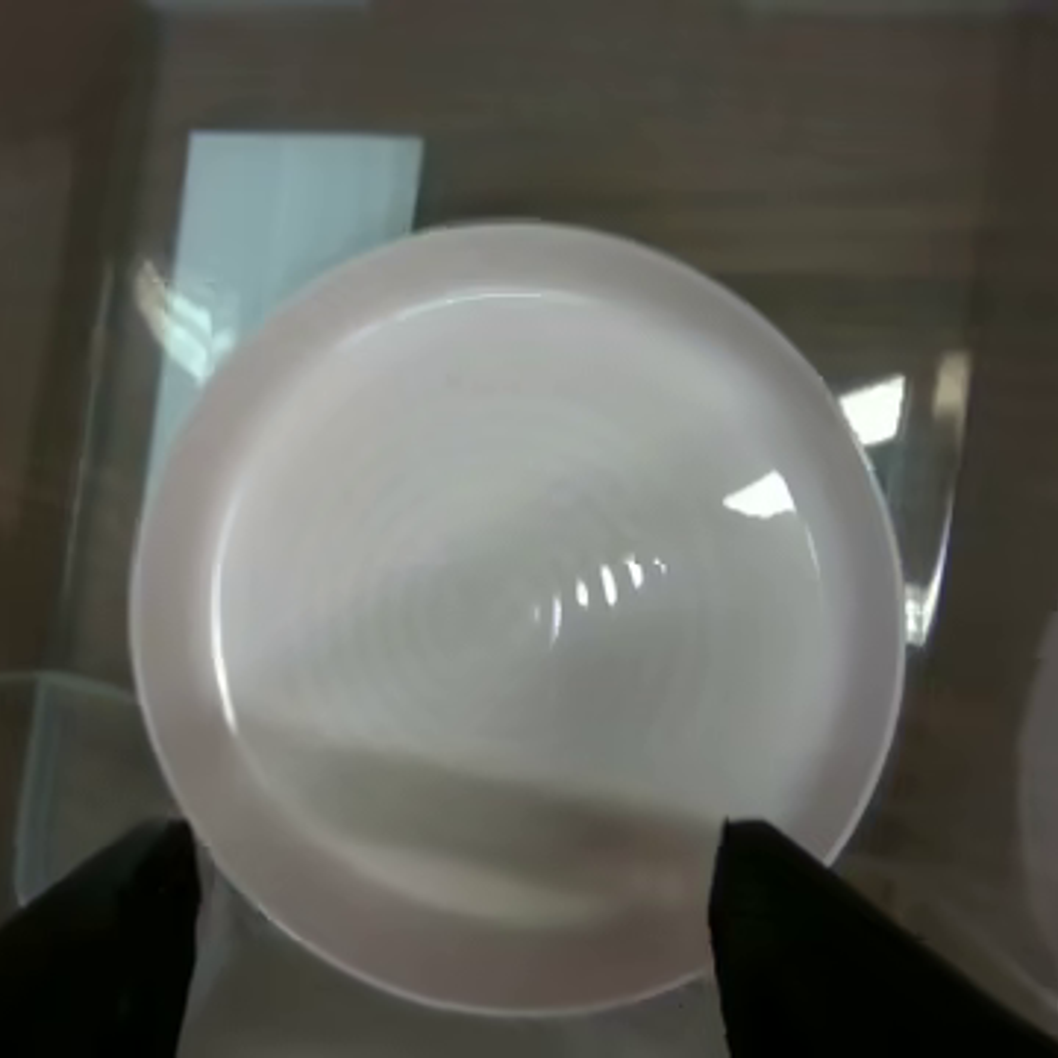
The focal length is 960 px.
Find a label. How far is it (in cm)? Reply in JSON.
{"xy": [286, 207], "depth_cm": 27.9}
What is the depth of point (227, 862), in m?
0.243
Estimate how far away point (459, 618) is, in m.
0.247
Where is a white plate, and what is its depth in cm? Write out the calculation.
Position in the image: (521, 601)
Opposite edges: (226, 875), (803, 365)
Size in the image = sqrt((803 - 226)^2 + (875 - 365)^2) = 770 px
Physical size ≈ 18.7 cm
Depth = focal length * physical size / size in the image = 960 * 18.7 / 770 = 23.3 cm
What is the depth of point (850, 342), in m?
0.238
